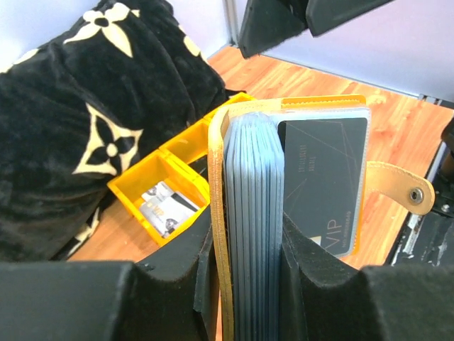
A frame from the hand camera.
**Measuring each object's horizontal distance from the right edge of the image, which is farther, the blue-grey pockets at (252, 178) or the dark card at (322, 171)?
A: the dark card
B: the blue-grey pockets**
B

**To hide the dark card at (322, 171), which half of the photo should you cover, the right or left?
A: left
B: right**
B

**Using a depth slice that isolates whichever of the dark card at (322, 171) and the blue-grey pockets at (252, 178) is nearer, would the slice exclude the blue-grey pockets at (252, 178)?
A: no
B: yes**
A

